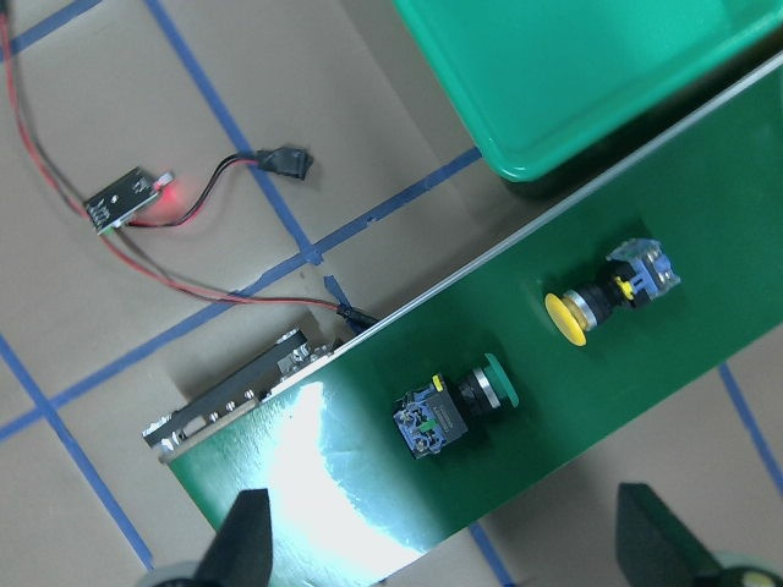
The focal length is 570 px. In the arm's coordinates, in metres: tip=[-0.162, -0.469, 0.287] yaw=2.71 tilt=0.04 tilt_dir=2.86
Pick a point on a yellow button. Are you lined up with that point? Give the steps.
Yellow button: at (560, 317)
Spot straight below the gripper: (400, 350)
Gap right in the picture ≈ 0.103 m
Gap up in the picture ≈ 0.022 m
Picture right, in the arm's axes = (cos(yaw), sin(yaw)) = (cos(2.71), sin(2.71)) = (-0.908, 0.418)
Picture up, in the arm's axes = (-sin(yaw), cos(yaw)) = (-0.418, -0.908)
Move = gap right × picture right + gap up × picture up = 0.103 × (-0.908, 0.418) + 0.022 × (-0.418, -0.908) = (-0.103, 0.023) m
Target = tip + move = (-0.162, -0.469) + (-0.103, 0.023) = (-0.265, -0.446) m
Length of the move = √((-0.103)² + 0.023²) = 0.106 m
Lined up (within 0.02 m)? 0.106 ≥ 0.02, so no
